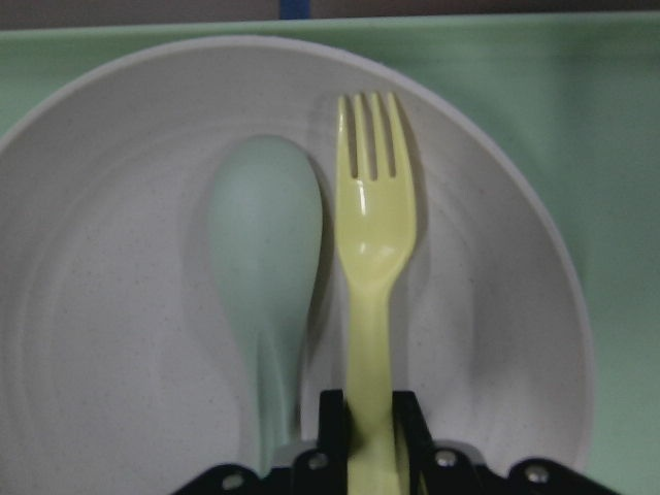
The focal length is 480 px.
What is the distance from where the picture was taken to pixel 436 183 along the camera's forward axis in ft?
0.493

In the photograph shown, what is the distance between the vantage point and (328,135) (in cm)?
15.4

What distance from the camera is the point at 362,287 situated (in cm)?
15.4

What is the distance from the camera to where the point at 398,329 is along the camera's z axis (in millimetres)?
162

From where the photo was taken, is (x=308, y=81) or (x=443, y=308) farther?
(x=443, y=308)

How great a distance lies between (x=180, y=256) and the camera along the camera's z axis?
0.531ft

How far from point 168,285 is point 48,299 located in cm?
4.1

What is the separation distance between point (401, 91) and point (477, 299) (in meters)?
0.072

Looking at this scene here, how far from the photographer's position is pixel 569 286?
132 mm

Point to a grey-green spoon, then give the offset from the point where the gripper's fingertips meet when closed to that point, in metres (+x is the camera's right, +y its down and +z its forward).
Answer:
(265, 249), offset (-0.033, -0.058, -0.011)

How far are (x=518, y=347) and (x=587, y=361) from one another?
2.4 cm

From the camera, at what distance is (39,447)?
6.58 inches

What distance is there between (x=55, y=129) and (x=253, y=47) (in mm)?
62

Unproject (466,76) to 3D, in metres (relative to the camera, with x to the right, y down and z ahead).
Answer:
(0.044, -0.056, 0.156)

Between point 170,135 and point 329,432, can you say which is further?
point 170,135

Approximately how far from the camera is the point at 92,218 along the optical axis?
158mm

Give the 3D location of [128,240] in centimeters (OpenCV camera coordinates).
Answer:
(-6.8, -0.3, 16.1)

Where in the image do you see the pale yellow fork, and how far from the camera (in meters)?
(373, 237), 0.153 meters

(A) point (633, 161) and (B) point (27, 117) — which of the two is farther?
(A) point (633, 161)
